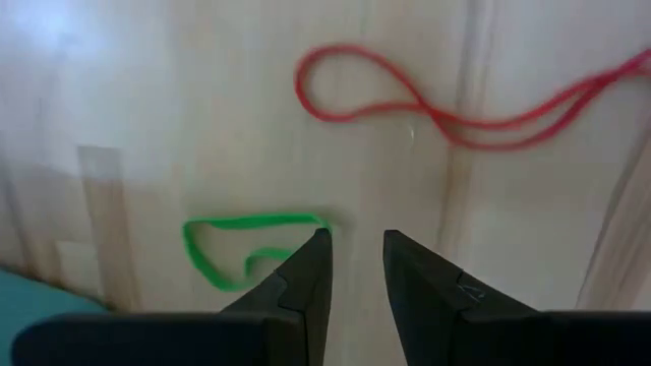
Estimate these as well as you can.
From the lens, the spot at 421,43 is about 0.111 metres away.
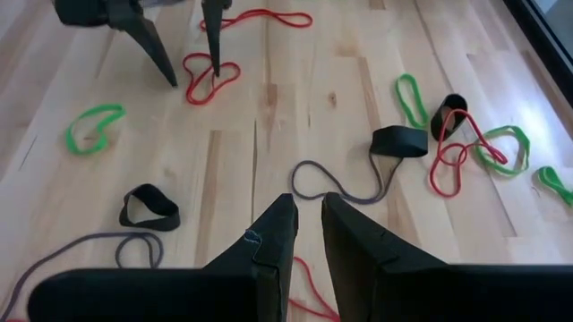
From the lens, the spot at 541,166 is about 0.285 metres away.
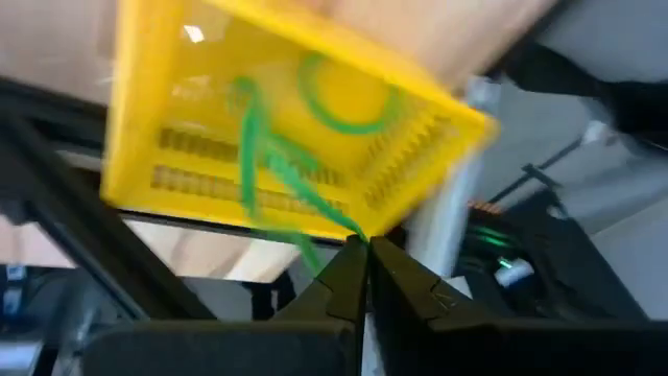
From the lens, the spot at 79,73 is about 0.161 metres away.
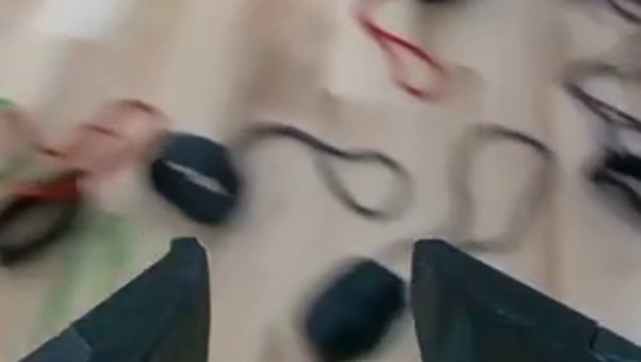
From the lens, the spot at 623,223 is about 0.367 metres away.
